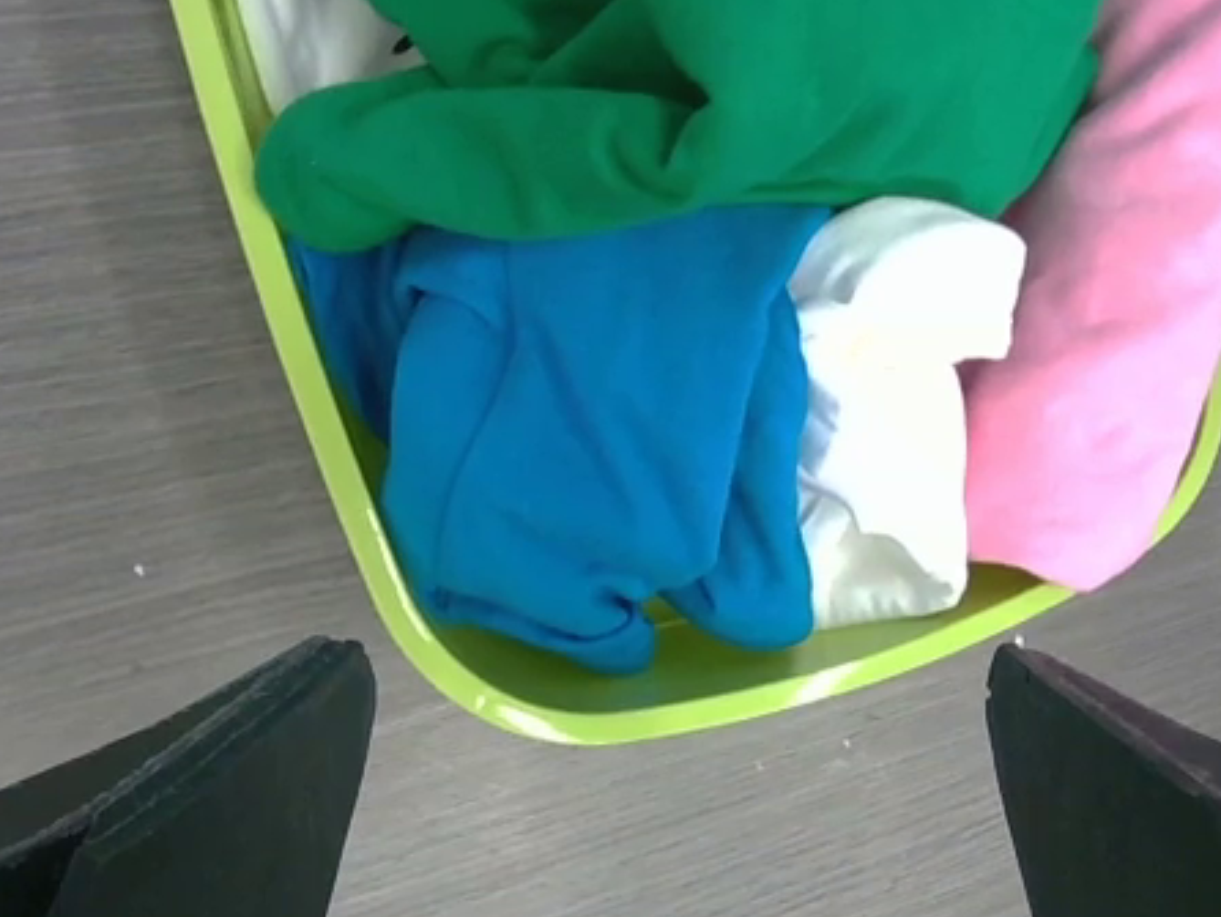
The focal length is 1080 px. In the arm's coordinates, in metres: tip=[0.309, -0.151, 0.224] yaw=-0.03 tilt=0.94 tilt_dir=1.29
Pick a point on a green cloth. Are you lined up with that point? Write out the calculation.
Green cloth: pixel (756, 83)
Going straight down, the gripper lands at: (522, 611)
Gap right in the picture ≈ 0.027 m
Gap up in the picture ≈ 0.099 m
Picture right, in the arm's axes = (cos(yaw), sin(yaw)) = (cos(-0.03), sin(-0.03)) = (1.000, -0.030)
Picture up, in the arm's axes = (-sin(yaw), cos(yaw)) = (0.030, 1.000)
Move = gap right · picture right + gap up · picture up = 0.027 · (1.000, -0.030) + 0.099 · (0.030, 1.000) = (0.030, 0.098) m
Target = tip + move = (0.309, -0.151) + (0.030, 0.098) = (0.339, -0.053) m
Distance to move = √(0.030² + 0.098²) = 0.102 m
Lined up (within 0.02 m)? 0.102 ≥ 0.02, so no
